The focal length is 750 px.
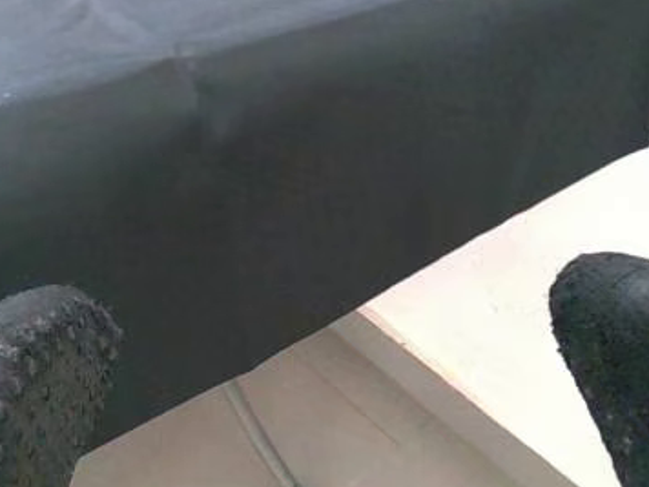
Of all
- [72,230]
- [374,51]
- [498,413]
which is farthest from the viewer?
[498,413]

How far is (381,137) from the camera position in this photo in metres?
0.27

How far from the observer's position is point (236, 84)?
227 millimetres

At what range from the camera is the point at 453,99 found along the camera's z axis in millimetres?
288

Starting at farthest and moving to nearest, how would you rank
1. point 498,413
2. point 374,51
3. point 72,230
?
point 498,413
point 374,51
point 72,230

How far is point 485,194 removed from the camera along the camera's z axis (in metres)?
0.32

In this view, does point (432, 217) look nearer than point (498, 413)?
Yes

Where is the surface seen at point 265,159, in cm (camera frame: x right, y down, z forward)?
(-2.0, -2.7, 23.8)

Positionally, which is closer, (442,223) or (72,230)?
(72,230)

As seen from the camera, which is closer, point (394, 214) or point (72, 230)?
point (72, 230)

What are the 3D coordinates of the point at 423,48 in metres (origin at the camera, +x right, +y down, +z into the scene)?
(0.036, -0.071, 0.272)

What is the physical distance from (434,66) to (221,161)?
9.6cm

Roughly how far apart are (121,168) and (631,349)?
0.510 ft

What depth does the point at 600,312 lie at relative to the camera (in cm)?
9.4

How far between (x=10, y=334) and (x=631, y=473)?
0.07 m

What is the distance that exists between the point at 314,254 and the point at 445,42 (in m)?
0.09

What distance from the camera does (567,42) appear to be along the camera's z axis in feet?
1.06

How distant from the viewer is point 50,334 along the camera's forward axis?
3.16 inches

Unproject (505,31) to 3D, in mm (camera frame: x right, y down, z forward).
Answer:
(71, -84, 296)

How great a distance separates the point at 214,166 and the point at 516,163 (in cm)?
15.7

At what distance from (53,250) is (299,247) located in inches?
3.57

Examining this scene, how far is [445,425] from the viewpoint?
0.99m

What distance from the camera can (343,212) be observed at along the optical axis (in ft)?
0.89
